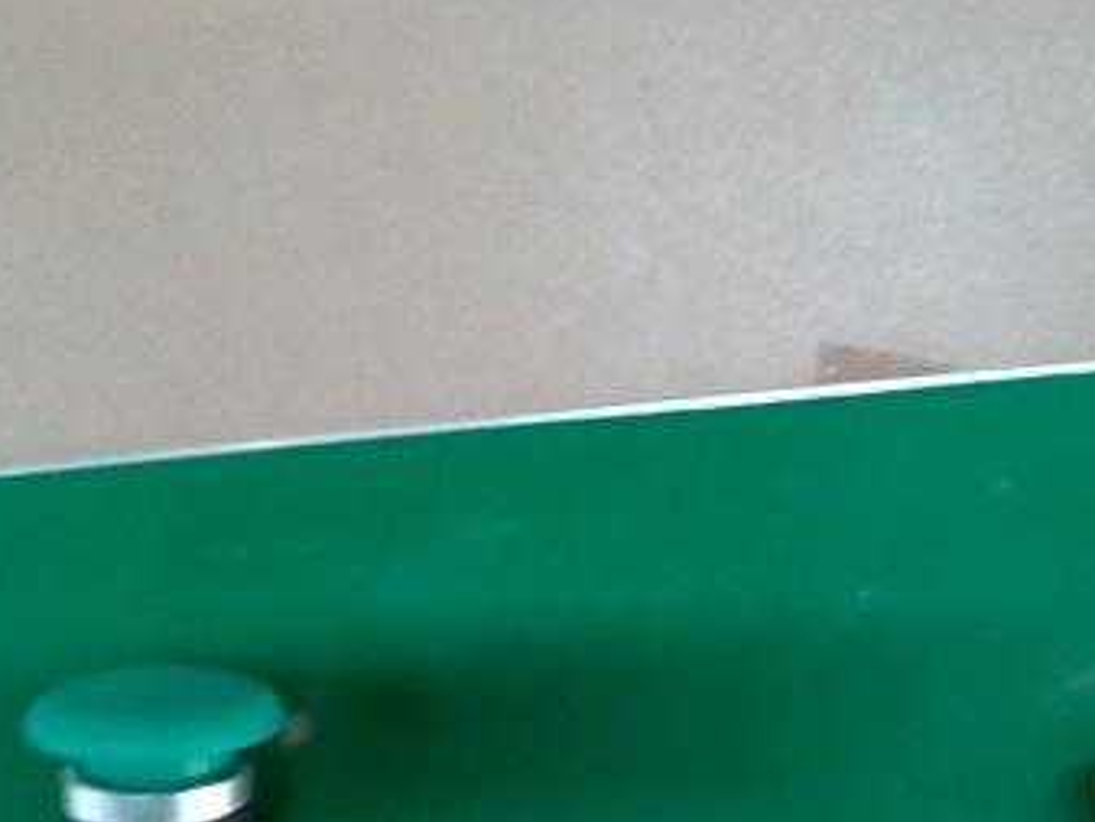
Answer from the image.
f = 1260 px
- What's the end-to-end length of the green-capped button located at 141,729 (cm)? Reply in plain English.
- In the real world, the longest dimension of the green-capped button located at 141,729 is about 4.0cm.
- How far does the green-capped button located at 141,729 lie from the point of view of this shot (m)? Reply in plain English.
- The camera sees the green-capped button located at 141,729 at a depth of 0.197m.
